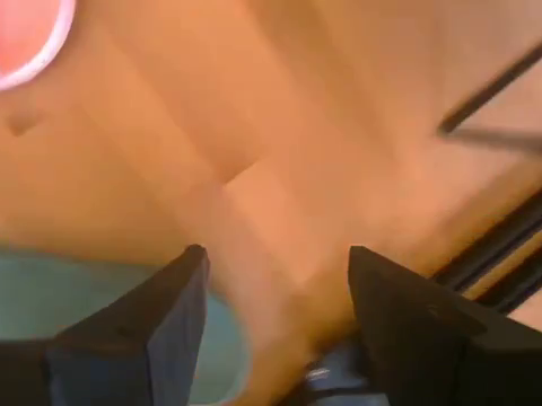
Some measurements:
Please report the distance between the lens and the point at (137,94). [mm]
252 mm
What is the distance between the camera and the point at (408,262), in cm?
33.3 cm
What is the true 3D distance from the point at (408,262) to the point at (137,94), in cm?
26.4 cm
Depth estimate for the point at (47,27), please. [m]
0.219 m
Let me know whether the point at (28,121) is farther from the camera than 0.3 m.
No
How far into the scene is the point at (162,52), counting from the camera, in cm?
25.2 cm
